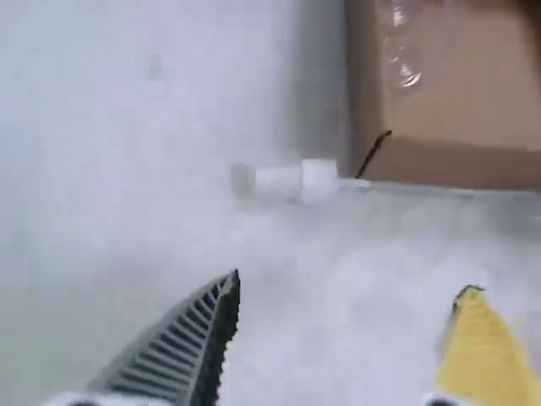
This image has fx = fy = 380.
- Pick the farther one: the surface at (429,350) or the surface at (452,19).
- the surface at (452,19)
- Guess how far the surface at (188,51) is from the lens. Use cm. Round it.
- 24 cm
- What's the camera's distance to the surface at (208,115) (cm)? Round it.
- 22 cm
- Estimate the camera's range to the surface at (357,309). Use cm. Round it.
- 19 cm
